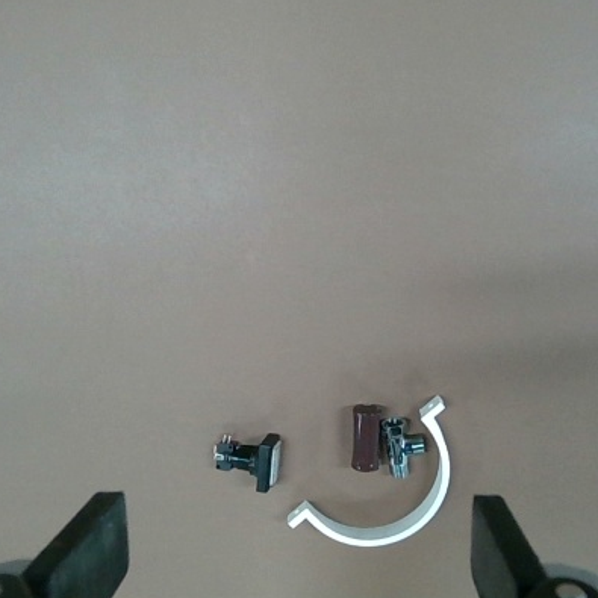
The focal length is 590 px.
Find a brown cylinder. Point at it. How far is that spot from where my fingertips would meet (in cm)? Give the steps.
Where the fingertips would meet: at (299, 528), depth ~ 16.4 cm
Brown cylinder: at (367, 417), depth ~ 56.9 cm
Ahead = object depth - fingertip depth = 56.9 - 16.4 = 40.5 cm
Right of the fingertips ~ 4.0 cm
Down from the fingertips ~ 4.5 cm
Distance = sqrt(ahead**2 + right**2 + down**2) = sqrt(40.5**2 + 4.0**2 + 4.5**2) = 40.9 cm
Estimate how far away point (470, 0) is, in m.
0.53
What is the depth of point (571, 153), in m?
0.56
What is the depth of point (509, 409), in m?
0.59
